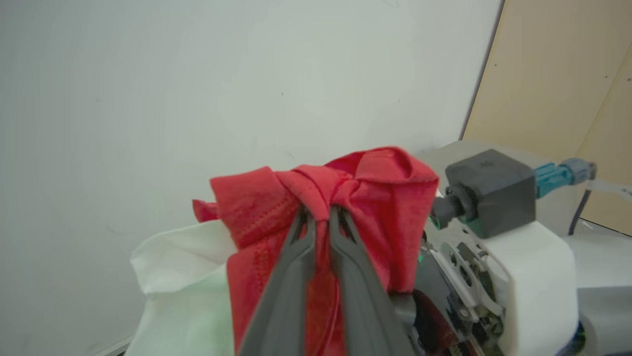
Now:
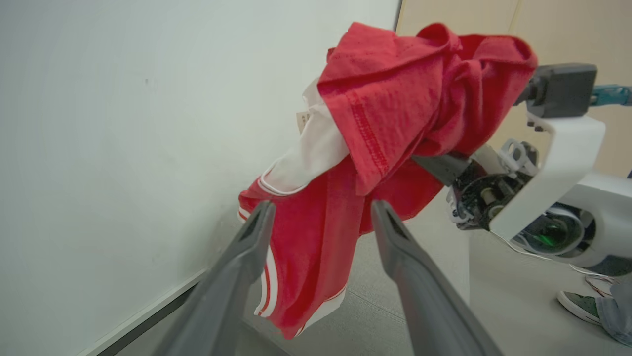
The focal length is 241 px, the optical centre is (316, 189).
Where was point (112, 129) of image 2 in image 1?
[258, 139]
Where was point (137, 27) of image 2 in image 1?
[279, 63]
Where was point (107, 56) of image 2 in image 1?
[260, 87]
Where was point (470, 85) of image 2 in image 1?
moved
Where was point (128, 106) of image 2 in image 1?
[269, 122]
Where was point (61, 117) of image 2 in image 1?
[231, 131]
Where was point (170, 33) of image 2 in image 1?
[299, 64]
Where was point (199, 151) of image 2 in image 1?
[310, 155]
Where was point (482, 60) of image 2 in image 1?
moved
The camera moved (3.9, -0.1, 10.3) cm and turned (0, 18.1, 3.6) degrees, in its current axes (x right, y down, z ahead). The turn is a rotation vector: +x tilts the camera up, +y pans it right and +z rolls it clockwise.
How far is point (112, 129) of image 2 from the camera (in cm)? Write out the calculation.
Same point in image 1: (258, 139)
Lens distortion: too large to triangulate
Depth by eye ≈ 42.4 cm
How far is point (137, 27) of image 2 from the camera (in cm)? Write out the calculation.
Same point in image 1: (279, 63)
Lens distortion: too large to triangulate
Depth by eye ≈ 40.6 cm
